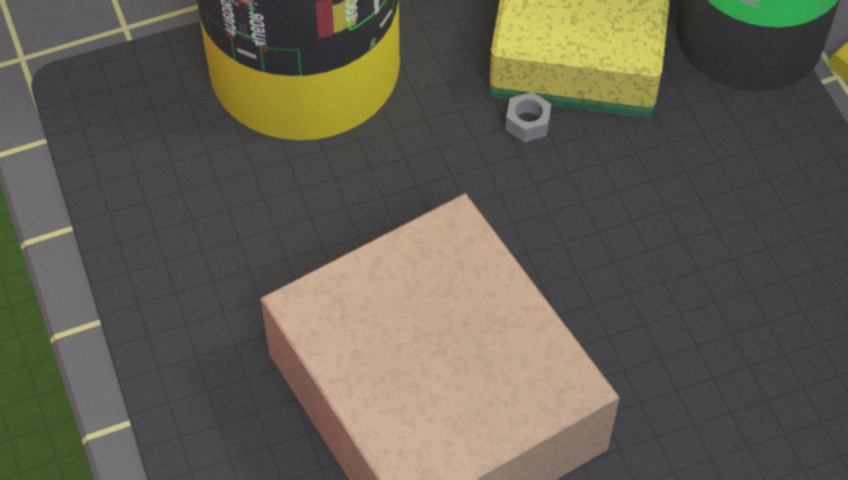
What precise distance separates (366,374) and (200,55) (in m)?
0.185

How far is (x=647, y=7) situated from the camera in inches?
25.09

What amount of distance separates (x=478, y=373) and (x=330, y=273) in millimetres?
62

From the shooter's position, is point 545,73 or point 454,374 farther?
point 545,73

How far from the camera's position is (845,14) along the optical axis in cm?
67.5

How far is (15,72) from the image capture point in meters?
0.658

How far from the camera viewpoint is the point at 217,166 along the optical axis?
633 mm

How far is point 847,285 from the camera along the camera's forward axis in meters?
0.605

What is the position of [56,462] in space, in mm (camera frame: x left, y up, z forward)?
(338, -205, 1514)

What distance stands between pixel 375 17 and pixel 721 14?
0.133 meters

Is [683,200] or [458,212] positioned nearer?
[458,212]

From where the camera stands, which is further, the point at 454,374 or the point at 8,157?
the point at 8,157

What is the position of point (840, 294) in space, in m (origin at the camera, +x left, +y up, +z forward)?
(-0.152, -0.020, 0.603)

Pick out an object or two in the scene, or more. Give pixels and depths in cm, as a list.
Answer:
- nut [528, 106]: 64.3 cm

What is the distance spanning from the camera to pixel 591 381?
537mm

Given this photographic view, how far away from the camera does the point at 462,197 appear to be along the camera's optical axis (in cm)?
57.5

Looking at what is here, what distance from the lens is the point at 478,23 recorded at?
2.200 feet

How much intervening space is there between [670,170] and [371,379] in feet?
0.536
